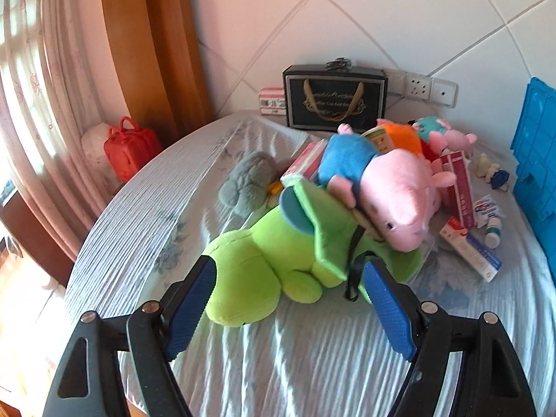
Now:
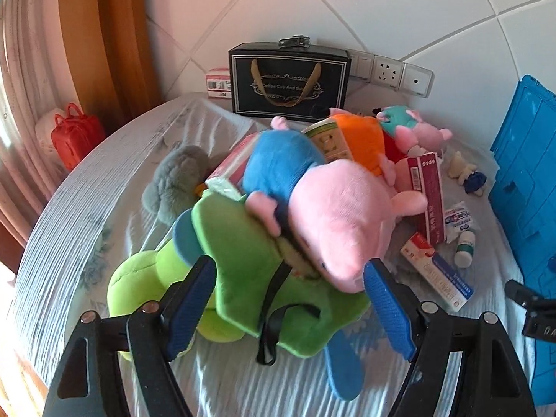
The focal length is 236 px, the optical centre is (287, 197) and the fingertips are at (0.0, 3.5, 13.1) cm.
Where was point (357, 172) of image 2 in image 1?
[408, 155]
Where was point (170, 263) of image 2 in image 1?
[268, 231]
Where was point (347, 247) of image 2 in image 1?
[407, 201]
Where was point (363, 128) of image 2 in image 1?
[404, 133]
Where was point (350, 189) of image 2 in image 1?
[405, 166]
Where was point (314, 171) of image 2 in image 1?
[377, 159]
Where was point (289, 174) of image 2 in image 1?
[359, 163]
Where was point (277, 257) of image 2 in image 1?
[354, 221]
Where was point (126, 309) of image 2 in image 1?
[225, 271]
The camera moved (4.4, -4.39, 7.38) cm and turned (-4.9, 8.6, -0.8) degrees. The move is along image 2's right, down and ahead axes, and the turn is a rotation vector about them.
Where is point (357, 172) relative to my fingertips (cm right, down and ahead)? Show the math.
Same point in image 1: (408, 155)
Lens distortion: too large to triangulate
Depth ≈ 16.1 cm
Right of the camera ≈ 5.0 cm
Down from the camera ≈ -1.8 cm
Offset = (right, down, depth) - fingertips = (5.0, -1.8, 16.1) - (0.0, 3.5, 13.1) = (5.0, -5.3, 3.0) cm
Between the fingers? no
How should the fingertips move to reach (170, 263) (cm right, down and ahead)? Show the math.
Same point in image 1: (268, 231)
Lens distortion: too large to triangulate
Depth ≈ 19.5 cm
Right of the camera ≈ -10.9 cm
Down from the camera ≈ 6.1 cm
Offset = (right, down, depth) - fingertips = (-10.9, 6.1, 19.5) - (0.0, 3.5, 13.1) = (-10.9, 2.6, 6.4) cm
Between the fingers? no
